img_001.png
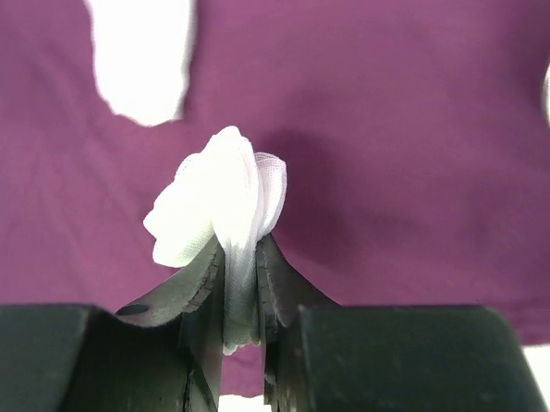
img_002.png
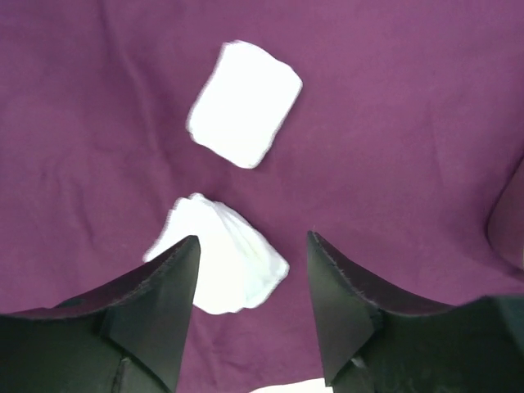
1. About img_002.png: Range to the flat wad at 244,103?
From the lens, the flat wad at 244,103 is about 19.8 cm away.
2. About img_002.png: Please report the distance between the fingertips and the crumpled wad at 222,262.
From the fingertips, the distance to the crumpled wad at 222,262 comes to 5.8 cm.
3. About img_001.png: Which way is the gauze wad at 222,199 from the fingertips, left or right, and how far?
Seen from the wrist camera, the gauze wad at 222,199 is offset from the fingertips by 0.7 cm left.
